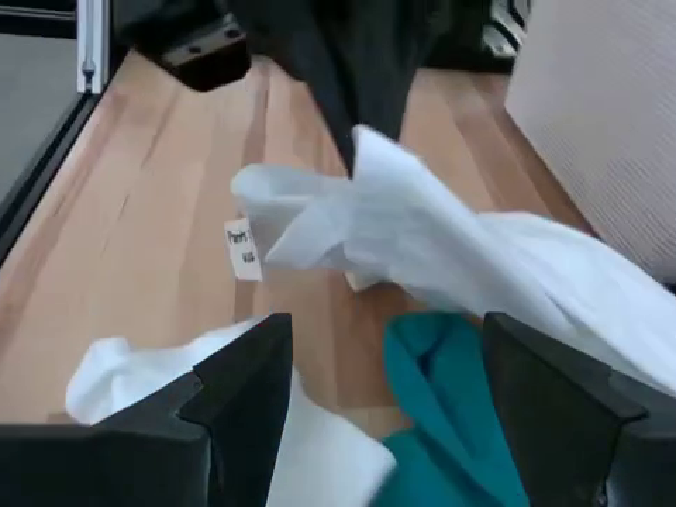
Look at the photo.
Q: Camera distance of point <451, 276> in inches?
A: 6.5 inches
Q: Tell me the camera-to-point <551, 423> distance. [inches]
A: 2.9 inches
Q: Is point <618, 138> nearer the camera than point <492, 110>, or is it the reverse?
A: point <618, 138>
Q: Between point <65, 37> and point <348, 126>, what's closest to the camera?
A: point <348, 126>
